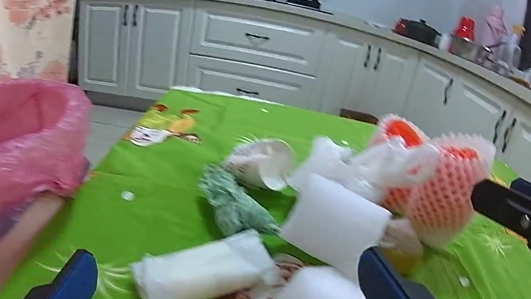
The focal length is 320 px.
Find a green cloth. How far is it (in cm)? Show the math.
Position in the image: (239, 213)
Endpoints: (216, 224), (247, 193)
Size in pixels = sqrt((247 - 216)^2 + (224 - 193)^2) = 44 px
Real size: about 3.7 cm
Depth = focal length * real size / size in pixels = 320 * 3.7 / 44 = 26.9 cm
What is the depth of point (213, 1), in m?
1.599
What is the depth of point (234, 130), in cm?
46.1
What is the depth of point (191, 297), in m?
0.195
